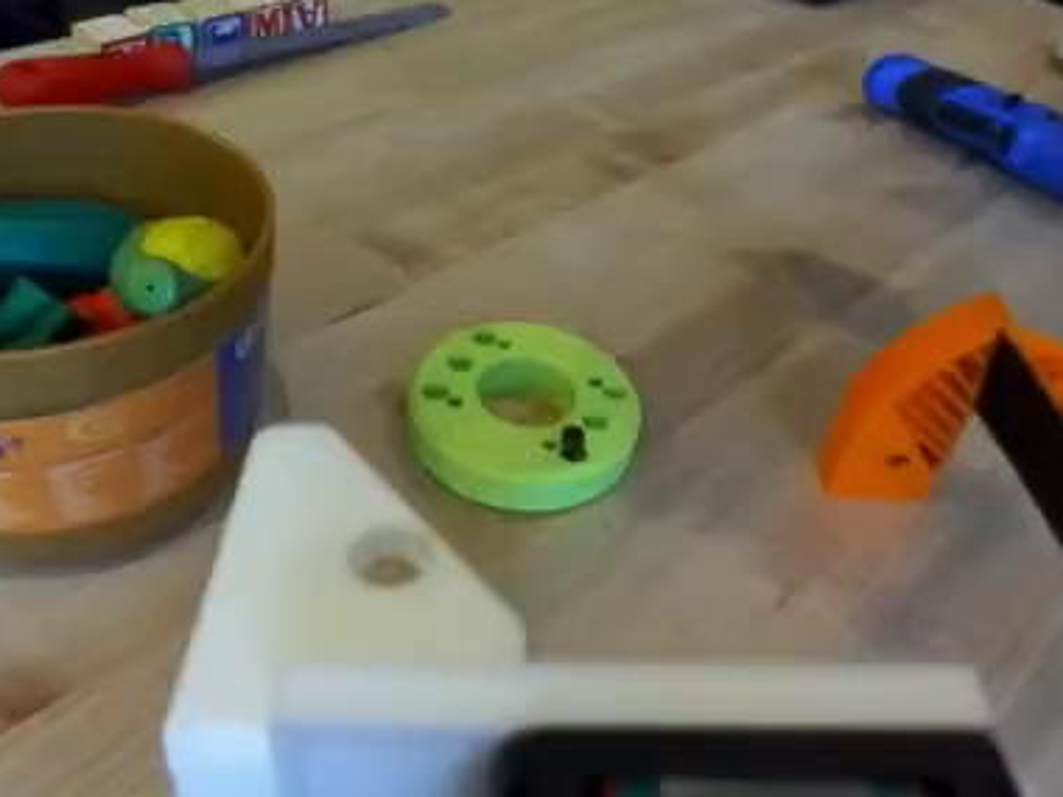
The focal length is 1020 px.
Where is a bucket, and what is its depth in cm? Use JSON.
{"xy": [57, 448], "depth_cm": 28.1}
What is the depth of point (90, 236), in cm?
34.8
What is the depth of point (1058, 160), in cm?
57.5
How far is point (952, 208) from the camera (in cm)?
57.4
